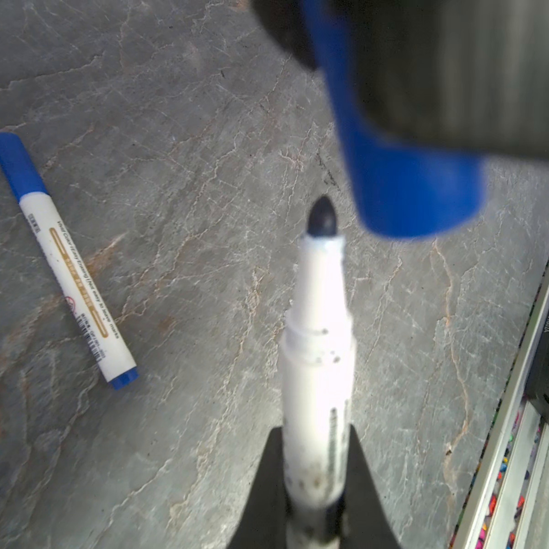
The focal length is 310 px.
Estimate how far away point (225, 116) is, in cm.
23.2
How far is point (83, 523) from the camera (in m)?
0.145
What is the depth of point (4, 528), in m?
0.134
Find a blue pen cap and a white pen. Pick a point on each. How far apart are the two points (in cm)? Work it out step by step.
Blue pen cap: at (17, 166), depth ≈ 15.9 cm
White pen: at (94, 317), depth ≈ 15.6 cm
Gap across the image ≈ 8.4 cm
Depth gap = 15.9 - 15.6 = 0.3 cm
Total distance = √(gap across the image² + depth gap²) = √(8.4² + 0.3²) = 8.4 cm
